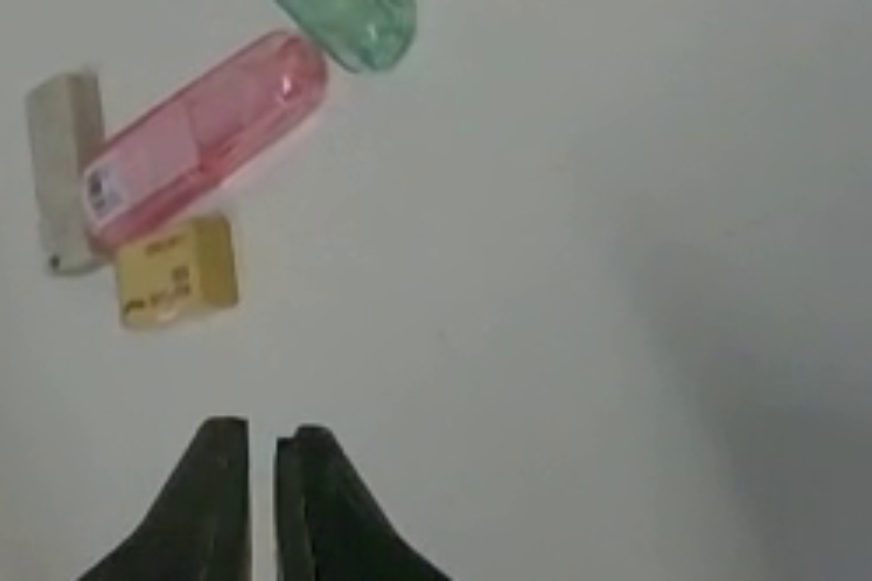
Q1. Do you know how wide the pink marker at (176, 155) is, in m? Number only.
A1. 0.026

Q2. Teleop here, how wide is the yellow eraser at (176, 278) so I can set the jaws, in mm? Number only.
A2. 22

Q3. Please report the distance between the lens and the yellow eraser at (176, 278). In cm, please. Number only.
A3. 34.0

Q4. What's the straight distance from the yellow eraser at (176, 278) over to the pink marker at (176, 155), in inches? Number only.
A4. 1.2

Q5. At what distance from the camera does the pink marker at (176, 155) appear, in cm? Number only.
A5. 34.3

